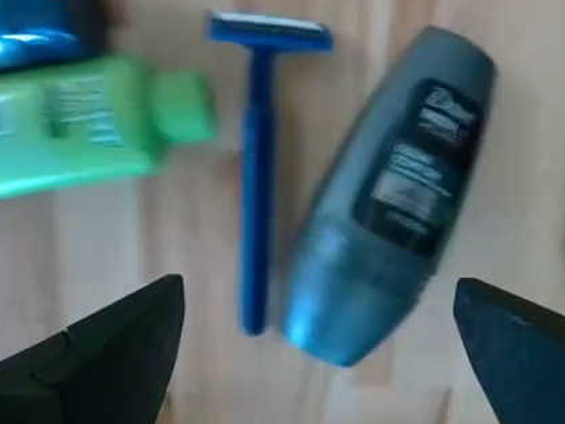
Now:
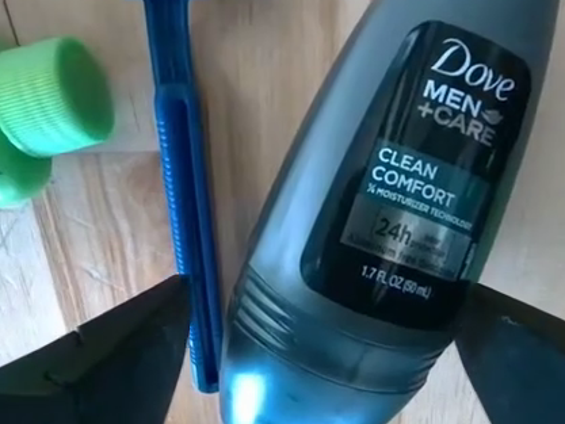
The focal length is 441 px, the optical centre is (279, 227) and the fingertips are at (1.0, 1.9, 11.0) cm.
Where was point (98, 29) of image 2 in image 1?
[214, 67]
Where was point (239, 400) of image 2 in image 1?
[297, 308]
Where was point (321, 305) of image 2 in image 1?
[362, 232]
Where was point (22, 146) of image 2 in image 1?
[166, 133]
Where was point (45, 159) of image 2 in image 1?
[171, 147]
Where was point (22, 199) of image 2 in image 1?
[154, 171]
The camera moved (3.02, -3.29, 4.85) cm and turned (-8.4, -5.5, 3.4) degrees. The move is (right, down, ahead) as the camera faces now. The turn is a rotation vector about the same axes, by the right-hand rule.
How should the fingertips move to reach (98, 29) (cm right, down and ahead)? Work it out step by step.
Match in image 1: (214, 67)
Lens distortion: small
With the camera's turn undone = (214, 67) rotated by (8.4, 5.5, -3.4) degrees = (242, -5)
Shift in x = 242 - 98 = 144 px
Pixels from centre = 242 - 279 = -37 px
Depth = (focal length * move right - pixels from centre * move ahead) / shift = (441 * 3.02 - (-37) * 4.85) / 144 = (1331.82 - (-179.45)) / 144 = 1511.27 / 144 = 10.5 cm
Right of the camera = (x - centre x) * depth / focal length = (98 - 279) * 10.5 / 441 = -4.3 cm
Down from the camera = (y - centre y) * depth / focal length = (29 - 227) * 10.5 / 441 = -4.7 cm
From the fingertips = (right, down, depth) - fingertips = (-4.3, -4.7, 10.5) - (1.0, 1.9, 11.0) = (-5.3, -6.6, -0.5) cm
Would closing now pinch that exact spot? no
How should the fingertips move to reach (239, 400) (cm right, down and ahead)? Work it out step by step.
Match in image 1: (297, 308)
Lens distortion: small
With the camera's turn undone = (297, 308) rotated by (8.4, 5.5, -3.4) degrees = (342, 240)
Shift in y = 240 - 400 = -160 px
Pixels from centre = 240 - 227 = 13 px
Depth = (focal length * move down - pixels from centre * move ahead) / shift = (441 * (-3.29) - 13 * 4.85) / (-160) = (-1450.89 - 63.05) / (-160) = -1513.94 / (-160) = 9.5 cm
Right of the camera = (x - centre x) * depth / focal length = (239 - 279) * 9.5 / 441 = -0.9 cm
Down from the camera = (y - centre y) * depth / focal length = (400 - 227) * 9.5 / 441 = 3.7 cm
From the fingertips = (right, down, depth) - fingertips = (-0.9, 3.7, 9.5) - (1.0, 1.9, 11.0) = (-1.9, 1.8, -1.5) cm
Would closing now pinch that exact spot? maybe
